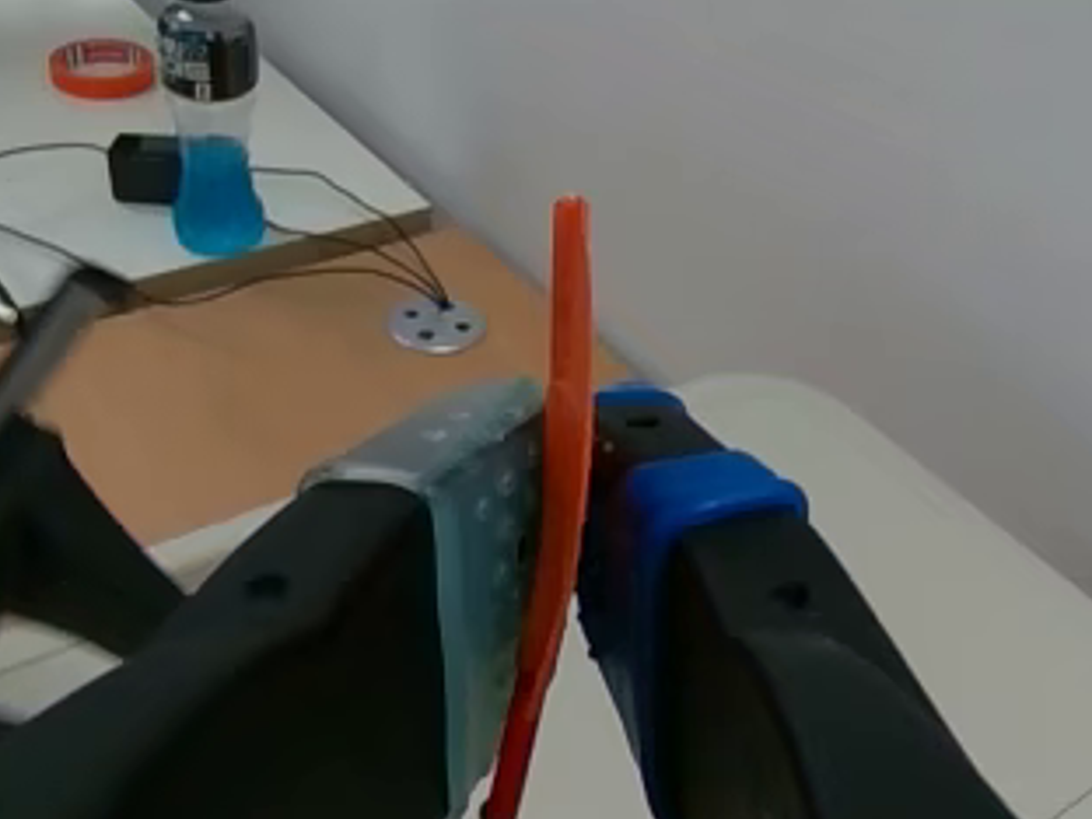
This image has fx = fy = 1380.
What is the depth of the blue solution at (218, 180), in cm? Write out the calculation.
Real span ≈ 8.9 cm
Endpoints: (218, 138), (218, 253)
Span in the image = 253 - 138 = 115 px
Distance = focal length * real span / span in the image = 1380 * 8.9 / 115 = 106.8 cm
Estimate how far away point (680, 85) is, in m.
0.908
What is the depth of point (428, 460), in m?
0.106
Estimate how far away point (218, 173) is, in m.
1.050
